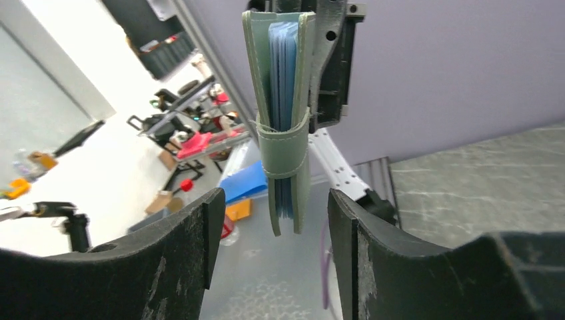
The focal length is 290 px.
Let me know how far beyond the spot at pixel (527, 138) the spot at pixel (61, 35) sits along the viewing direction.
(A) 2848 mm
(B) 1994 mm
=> (B) 1994 mm
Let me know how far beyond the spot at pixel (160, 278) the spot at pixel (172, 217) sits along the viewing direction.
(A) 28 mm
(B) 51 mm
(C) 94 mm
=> (A) 28 mm
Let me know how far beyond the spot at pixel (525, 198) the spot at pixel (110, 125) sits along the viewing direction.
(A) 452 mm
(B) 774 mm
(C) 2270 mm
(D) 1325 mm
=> (C) 2270 mm
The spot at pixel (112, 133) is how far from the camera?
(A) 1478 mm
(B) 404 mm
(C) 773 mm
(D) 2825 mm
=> (D) 2825 mm
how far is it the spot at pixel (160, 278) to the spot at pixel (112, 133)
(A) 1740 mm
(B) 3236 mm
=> (B) 3236 mm
